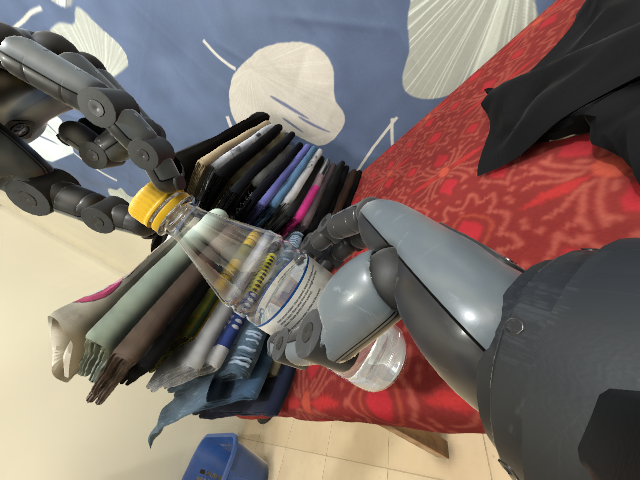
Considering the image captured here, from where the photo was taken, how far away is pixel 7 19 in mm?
677

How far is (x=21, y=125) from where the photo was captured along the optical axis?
150 mm

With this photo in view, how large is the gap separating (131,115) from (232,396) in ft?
0.914

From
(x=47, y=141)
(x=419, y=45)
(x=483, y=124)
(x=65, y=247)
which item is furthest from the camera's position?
(x=65, y=247)

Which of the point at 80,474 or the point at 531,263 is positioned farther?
the point at 80,474

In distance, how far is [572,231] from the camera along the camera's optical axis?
0.150 metres

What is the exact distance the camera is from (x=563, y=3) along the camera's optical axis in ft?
1.154

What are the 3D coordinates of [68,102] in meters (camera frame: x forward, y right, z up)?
(0.111, -0.120, 0.065)

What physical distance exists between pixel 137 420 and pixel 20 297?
0.993 metres

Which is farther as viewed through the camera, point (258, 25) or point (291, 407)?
point (258, 25)

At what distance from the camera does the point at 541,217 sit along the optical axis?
0.172 metres

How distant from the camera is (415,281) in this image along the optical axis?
0.070 m

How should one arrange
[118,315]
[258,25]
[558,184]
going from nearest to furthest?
[558,184] → [118,315] → [258,25]

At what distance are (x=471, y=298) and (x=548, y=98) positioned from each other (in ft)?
0.799

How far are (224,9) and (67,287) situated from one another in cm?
189.2

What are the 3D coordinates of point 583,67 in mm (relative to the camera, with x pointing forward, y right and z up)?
(178, 202, 132)

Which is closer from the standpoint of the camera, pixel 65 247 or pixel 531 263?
pixel 531 263

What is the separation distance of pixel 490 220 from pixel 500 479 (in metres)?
0.833

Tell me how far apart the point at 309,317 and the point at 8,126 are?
0.716 ft

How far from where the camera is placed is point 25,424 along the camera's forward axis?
1.173 m

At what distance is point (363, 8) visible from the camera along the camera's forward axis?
0.478 meters

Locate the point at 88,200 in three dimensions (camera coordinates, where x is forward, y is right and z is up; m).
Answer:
(0.141, -0.141, 0.024)

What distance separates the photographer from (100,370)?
32.0cm
